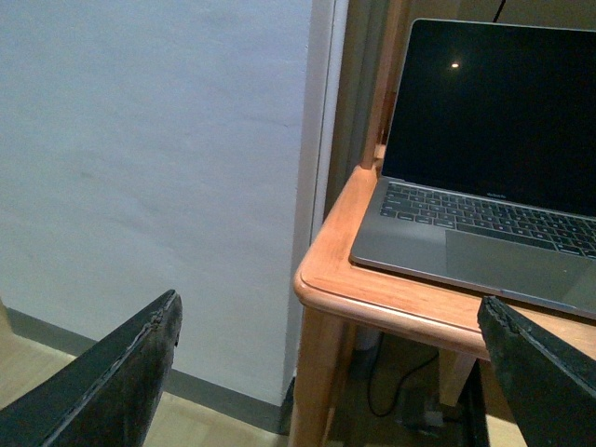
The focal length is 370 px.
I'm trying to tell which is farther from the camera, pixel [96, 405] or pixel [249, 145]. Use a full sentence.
Out of pixel [96, 405] and pixel [249, 145], the one further from the camera is pixel [249, 145].

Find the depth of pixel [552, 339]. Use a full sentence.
From where the picture was taken, pixel [552, 339] is about 0.079 m away.

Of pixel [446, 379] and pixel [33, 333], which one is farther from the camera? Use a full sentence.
For pixel [33, 333] versus pixel [446, 379], the deeper object is pixel [33, 333].

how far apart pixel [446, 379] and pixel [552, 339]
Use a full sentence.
Going straight from pixel [446, 379] to pixel [552, 339] covers 0.304 m.

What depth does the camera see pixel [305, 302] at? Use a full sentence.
The z-distance from the camera to pixel [305, 302] is 0.326 m.

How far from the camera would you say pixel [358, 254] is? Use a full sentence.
The scene depth at pixel [358, 254] is 0.351 m.

